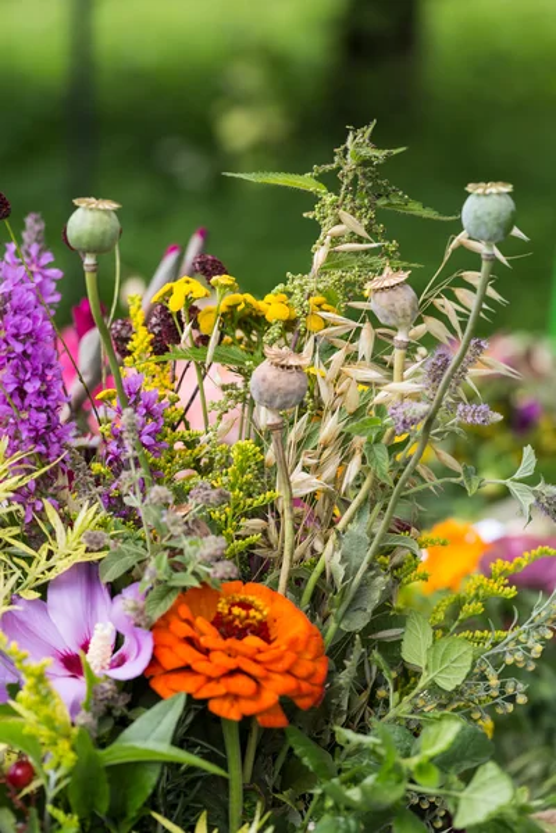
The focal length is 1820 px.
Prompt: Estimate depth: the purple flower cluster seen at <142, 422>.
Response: 0.868 m

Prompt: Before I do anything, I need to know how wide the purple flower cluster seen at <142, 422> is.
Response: 0.025 m

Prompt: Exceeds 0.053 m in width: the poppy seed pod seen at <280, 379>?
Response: No

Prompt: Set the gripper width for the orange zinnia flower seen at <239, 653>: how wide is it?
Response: 0.080 m

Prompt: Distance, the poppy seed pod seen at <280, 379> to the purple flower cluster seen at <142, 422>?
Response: 0.089 m

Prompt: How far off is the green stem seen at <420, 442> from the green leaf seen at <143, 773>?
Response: 0.194 m

